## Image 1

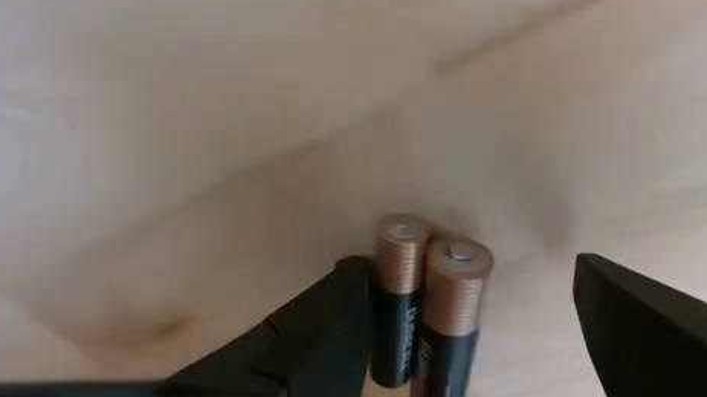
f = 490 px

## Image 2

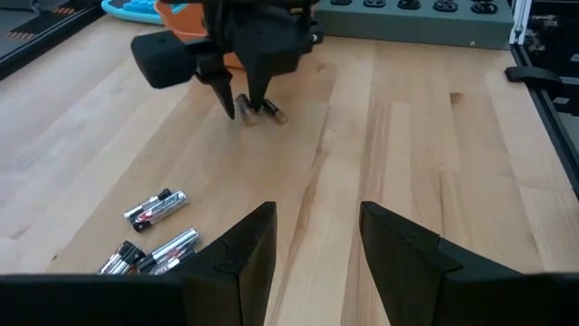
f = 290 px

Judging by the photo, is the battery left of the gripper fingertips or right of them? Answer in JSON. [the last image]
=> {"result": "left"}
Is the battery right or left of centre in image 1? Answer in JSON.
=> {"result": "right"}
